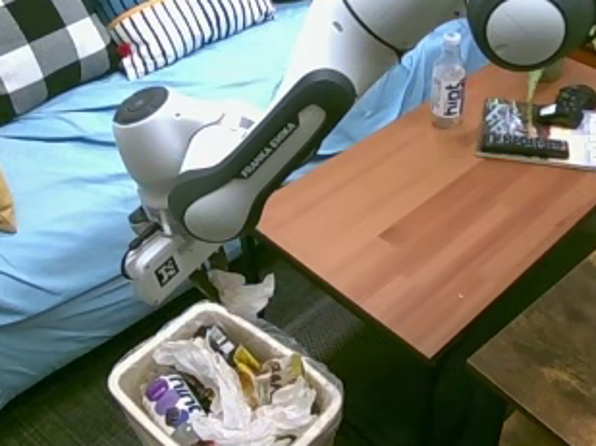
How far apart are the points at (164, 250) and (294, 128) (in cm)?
28.8
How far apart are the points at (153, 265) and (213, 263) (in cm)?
11.4
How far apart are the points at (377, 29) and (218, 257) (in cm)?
44.7
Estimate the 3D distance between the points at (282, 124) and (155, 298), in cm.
33.4
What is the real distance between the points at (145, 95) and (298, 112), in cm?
22.3
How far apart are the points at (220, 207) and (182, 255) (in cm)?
20.3
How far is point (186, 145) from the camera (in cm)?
89.4
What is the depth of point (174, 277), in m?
0.98
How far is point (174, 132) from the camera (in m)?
0.88
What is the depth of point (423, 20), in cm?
77.0
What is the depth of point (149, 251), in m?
0.94
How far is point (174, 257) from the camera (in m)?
0.97
